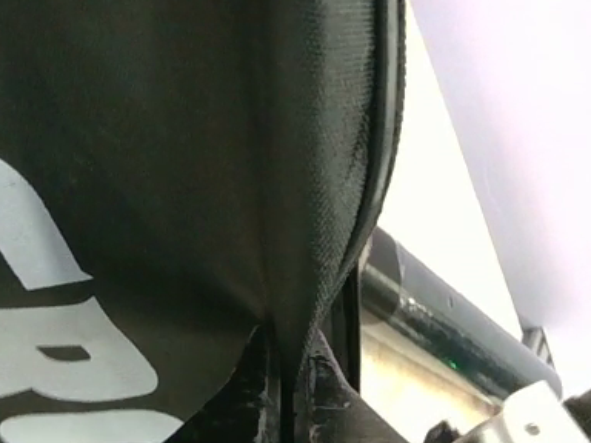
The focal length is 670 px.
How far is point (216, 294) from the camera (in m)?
0.14
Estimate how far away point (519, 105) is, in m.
0.77
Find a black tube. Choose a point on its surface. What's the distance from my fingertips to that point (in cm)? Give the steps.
Where the fingertips would meet: at (289, 343), depth: about 14.9 cm
Black tube: at (411, 302), depth: about 44.9 cm
Forward = object depth - fingertip depth = 44.9 - 14.9 = 30.0 cm
Right of the fingertips: about 8.2 cm
Down from the fingertips: about 1.1 cm
Straight-line distance = sqrt(forward^2 + right^2 + down^2) = sqrt(30.0^2 + 8.2^2 + 1.1^2) = 31.1 cm
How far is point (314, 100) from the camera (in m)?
0.09
